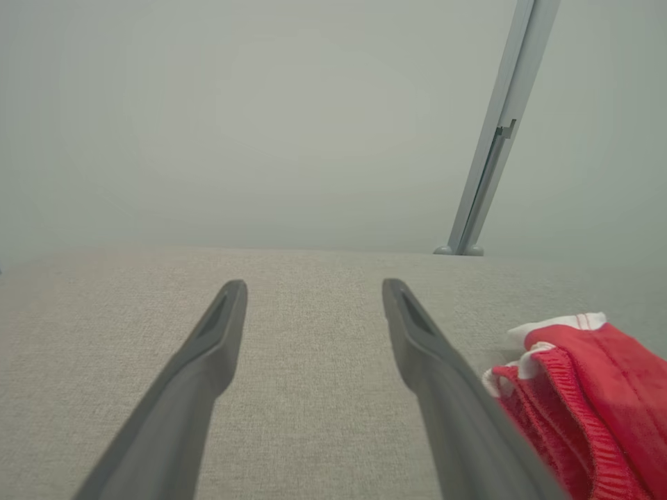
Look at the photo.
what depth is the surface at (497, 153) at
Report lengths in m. 0.650 m.
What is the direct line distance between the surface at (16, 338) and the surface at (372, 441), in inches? ~11.0 in
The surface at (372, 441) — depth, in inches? The camera is 8.0 in from the surface at (372, 441).
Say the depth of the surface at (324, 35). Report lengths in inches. Close to 20.0 in.
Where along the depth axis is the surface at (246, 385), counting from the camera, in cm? Somewhere near 22.9 cm.
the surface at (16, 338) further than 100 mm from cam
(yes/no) Yes
